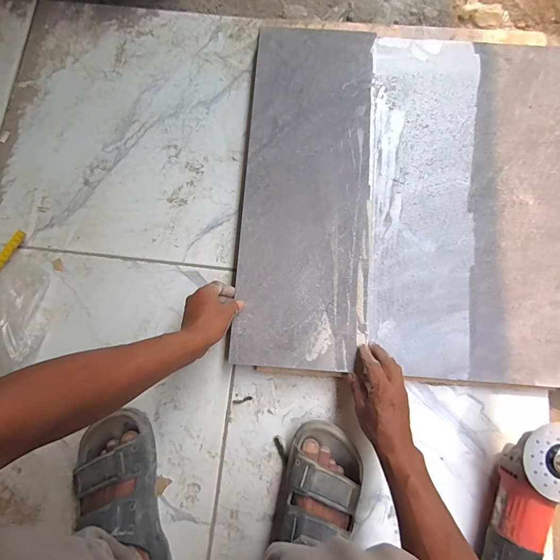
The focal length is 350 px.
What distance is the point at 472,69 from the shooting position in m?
0.629

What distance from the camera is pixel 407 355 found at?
534mm

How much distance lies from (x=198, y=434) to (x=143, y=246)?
32.2cm

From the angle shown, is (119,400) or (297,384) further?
(297,384)

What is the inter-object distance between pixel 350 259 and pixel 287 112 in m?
0.280

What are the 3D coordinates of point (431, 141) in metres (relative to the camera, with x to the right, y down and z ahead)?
(0.260, -0.238, 0.604)

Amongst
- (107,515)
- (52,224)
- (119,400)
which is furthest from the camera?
(52,224)

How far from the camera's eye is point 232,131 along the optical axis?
636 millimetres

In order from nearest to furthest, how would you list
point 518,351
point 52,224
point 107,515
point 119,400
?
1. point 119,400
2. point 107,515
3. point 518,351
4. point 52,224

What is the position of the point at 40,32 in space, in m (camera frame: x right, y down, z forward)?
(-0.465, -0.480, 0.680)

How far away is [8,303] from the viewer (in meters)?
0.566

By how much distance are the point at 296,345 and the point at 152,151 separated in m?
0.429

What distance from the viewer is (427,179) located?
23.23 inches

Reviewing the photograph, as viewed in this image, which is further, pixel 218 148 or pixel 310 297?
pixel 218 148

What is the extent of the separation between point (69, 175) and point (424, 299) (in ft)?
2.118

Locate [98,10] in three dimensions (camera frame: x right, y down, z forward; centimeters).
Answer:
(-36.1, -53.5, 69.6)

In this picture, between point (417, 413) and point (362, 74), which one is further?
point (362, 74)

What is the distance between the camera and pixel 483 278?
56.0cm

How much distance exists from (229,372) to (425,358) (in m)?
0.306

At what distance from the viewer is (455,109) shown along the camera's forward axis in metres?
0.614

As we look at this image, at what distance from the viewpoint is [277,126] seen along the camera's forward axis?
60.0 centimetres

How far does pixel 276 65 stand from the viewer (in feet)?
2.042

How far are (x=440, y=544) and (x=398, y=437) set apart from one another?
113 mm
